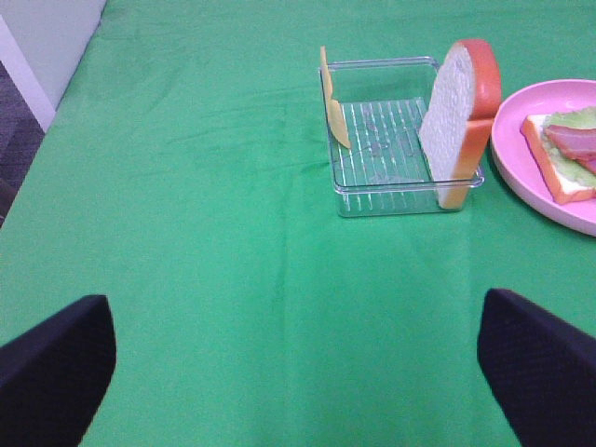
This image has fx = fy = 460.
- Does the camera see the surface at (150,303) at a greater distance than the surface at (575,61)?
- no
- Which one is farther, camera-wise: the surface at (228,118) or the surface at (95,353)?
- the surface at (228,118)
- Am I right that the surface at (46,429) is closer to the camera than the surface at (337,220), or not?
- yes
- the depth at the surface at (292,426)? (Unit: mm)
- about 329 mm
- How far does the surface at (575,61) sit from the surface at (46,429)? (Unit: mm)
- about 680 mm
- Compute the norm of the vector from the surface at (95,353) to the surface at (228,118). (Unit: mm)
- about 457 mm
